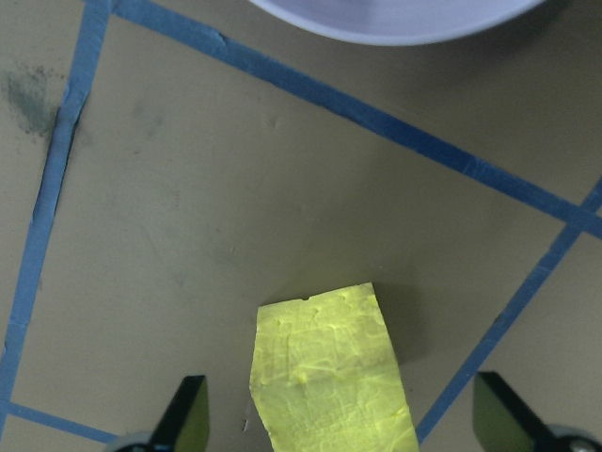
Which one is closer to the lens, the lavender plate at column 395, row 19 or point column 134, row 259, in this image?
the lavender plate at column 395, row 19
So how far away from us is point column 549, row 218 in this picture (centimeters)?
21.5 centimeters
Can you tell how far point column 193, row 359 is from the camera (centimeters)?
24.6 centimeters
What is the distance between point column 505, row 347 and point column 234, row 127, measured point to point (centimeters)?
19.0 centimeters
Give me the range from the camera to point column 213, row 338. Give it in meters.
0.240 meters
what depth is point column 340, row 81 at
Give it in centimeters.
18.9 centimeters
